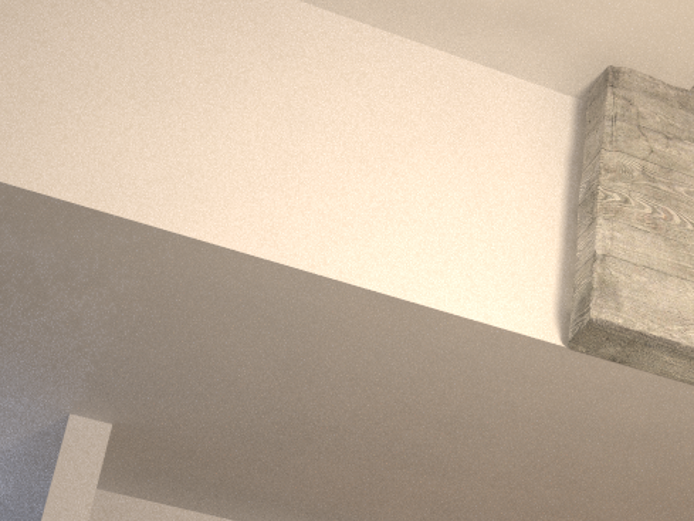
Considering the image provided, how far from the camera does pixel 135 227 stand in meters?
3.10

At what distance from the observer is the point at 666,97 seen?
3553mm

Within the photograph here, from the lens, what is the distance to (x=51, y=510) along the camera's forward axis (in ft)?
12.9

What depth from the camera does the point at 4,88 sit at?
3154mm

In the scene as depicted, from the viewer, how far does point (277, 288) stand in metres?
3.24

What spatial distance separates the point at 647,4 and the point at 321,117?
0.90 meters

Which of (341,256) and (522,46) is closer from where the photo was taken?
(341,256)

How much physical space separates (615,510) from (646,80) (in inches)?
57.6

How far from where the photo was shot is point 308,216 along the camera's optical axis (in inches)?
127

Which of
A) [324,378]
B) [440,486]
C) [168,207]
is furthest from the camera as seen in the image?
[440,486]

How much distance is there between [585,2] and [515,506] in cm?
174

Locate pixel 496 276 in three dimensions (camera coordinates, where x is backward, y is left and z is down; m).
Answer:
(-3.31, -0.39, 0.04)

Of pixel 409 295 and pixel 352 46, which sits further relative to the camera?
pixel 352 46

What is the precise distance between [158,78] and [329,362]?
88 centimetres

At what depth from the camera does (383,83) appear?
3.51 meters

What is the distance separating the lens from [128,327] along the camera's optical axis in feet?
11.6

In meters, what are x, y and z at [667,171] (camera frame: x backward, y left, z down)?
(-3.42, -0.87, -0.24)

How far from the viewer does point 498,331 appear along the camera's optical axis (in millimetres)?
3254

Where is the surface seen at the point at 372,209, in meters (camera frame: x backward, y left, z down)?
(-3.30, -0.07, -0.13)

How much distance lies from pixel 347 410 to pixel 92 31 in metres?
1.29

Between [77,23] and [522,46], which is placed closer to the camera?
[77,23]

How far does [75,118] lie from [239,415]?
3.80ft

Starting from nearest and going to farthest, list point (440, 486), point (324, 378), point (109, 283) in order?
point (109, 283) → point (324, 378) → point (440, 486)
